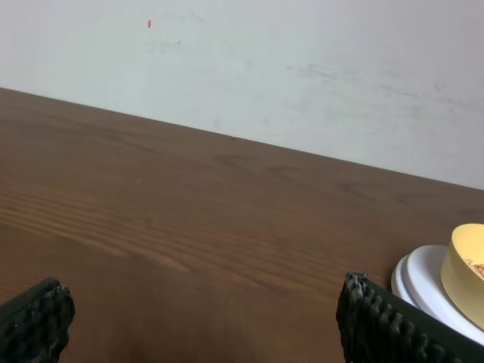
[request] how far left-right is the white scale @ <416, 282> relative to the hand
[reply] About 20 cm right, I think.
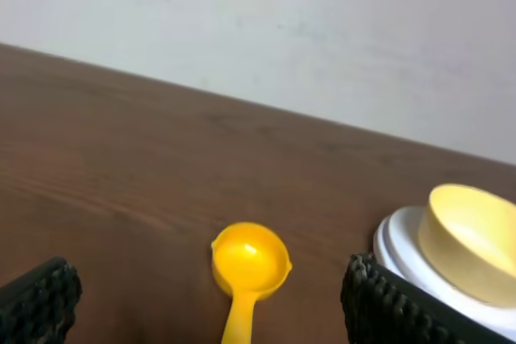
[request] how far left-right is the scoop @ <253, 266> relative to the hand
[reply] About 4 cm right, I think.
